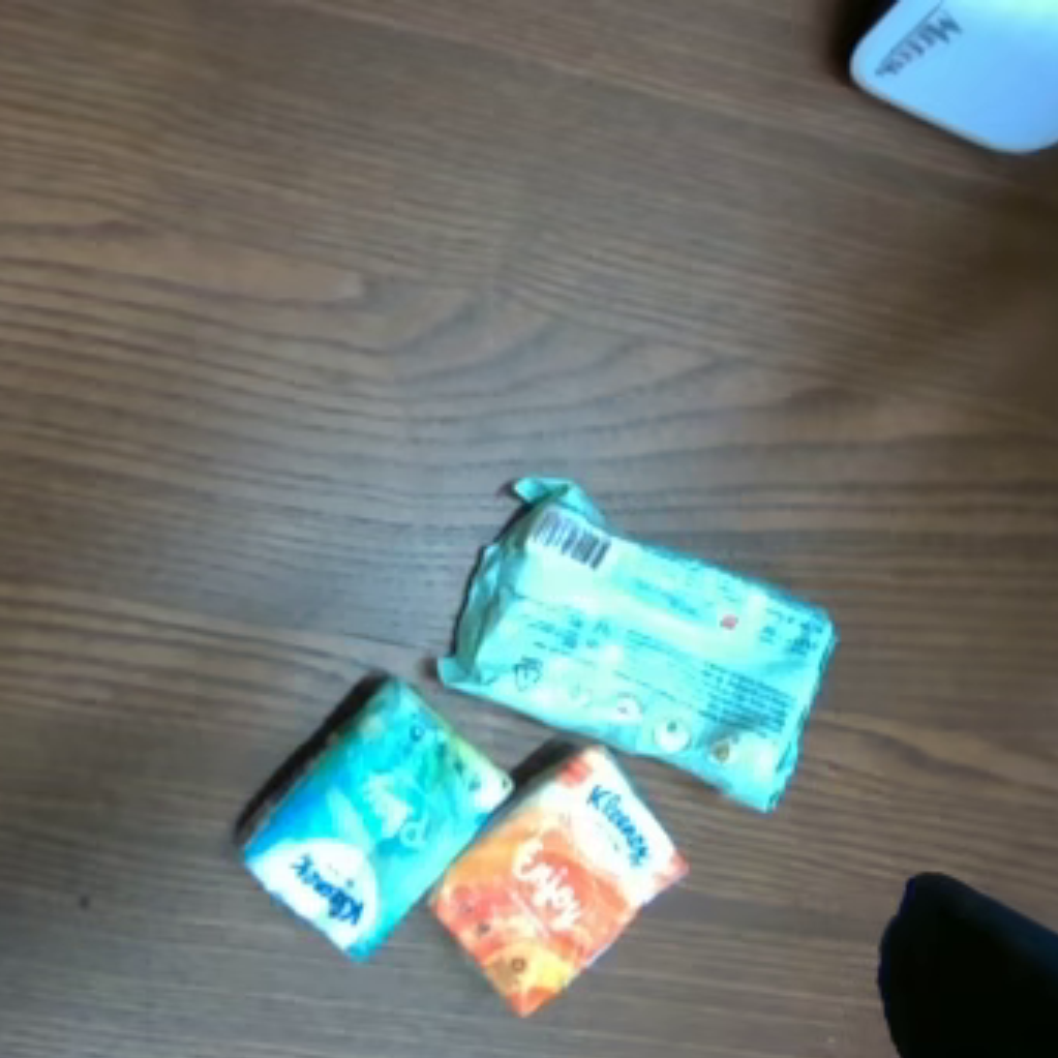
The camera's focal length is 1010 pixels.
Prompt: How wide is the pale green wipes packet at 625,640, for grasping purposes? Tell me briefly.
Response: 65 mm or so.

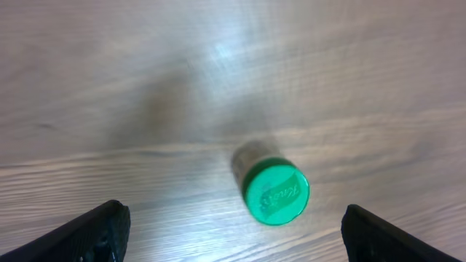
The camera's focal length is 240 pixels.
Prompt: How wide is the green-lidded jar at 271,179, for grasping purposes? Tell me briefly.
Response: 57 mm or so.

